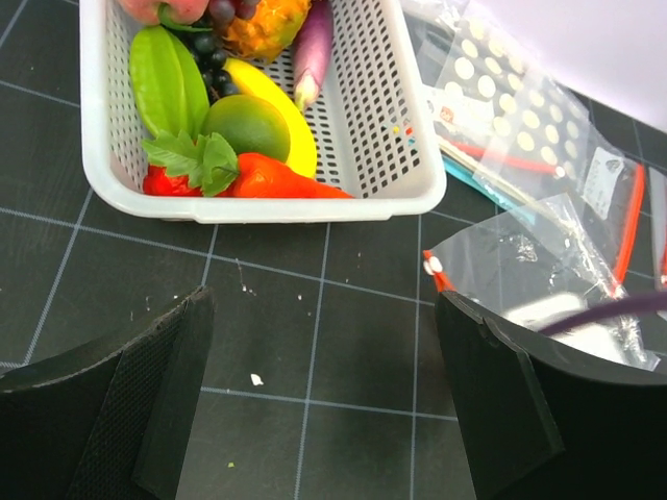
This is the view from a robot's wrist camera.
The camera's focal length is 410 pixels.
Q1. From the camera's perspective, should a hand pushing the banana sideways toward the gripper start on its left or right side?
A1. left

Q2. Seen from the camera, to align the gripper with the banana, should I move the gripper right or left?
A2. left

